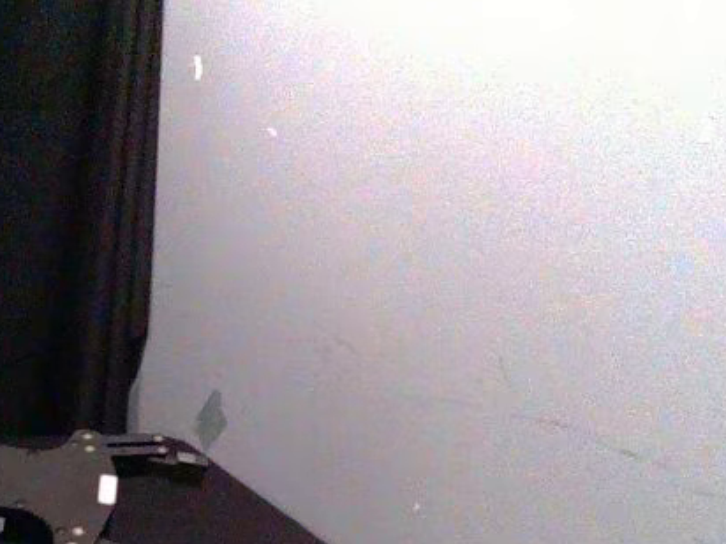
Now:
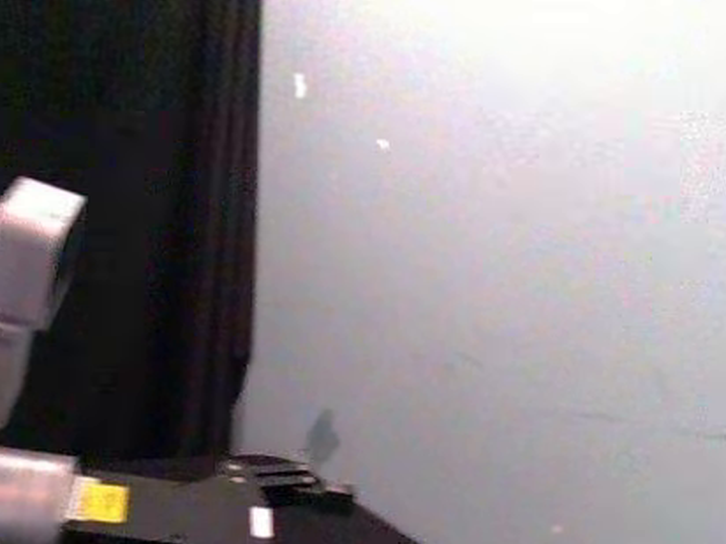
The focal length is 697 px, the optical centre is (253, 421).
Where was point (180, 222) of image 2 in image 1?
[77, 199]
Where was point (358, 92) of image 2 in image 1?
[251, 78]
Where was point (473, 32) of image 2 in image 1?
[354, 27]
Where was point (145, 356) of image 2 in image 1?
[39, 333]
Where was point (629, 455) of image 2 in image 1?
[477, 436]
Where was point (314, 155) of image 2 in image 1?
[209, 139]
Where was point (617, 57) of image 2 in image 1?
[476, 61]
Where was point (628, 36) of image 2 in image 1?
[485, 42]
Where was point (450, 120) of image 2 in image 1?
[332, 112]
